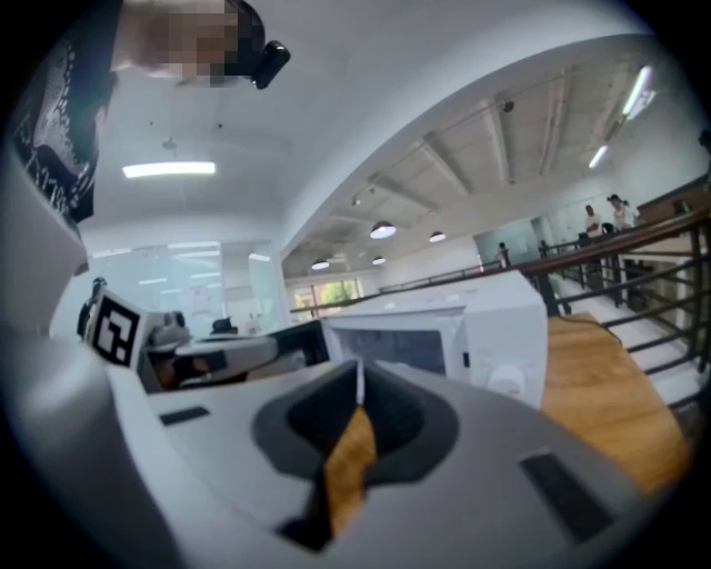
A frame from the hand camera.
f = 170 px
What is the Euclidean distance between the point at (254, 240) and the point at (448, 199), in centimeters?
535.1 cm
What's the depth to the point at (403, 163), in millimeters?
3051 mm
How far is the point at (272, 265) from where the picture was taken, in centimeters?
303.7 cm
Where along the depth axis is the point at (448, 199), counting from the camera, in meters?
4.560 m
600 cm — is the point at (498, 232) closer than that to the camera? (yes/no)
yes
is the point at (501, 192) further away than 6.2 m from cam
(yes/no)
no
